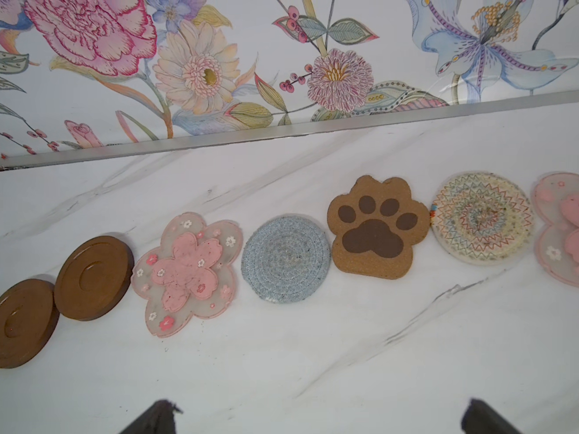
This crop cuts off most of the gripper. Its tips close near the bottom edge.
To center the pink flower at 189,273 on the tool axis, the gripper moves 6.2 inches to the left and 4.2 inches down.
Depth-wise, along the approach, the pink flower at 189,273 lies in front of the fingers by 10.3 inches.
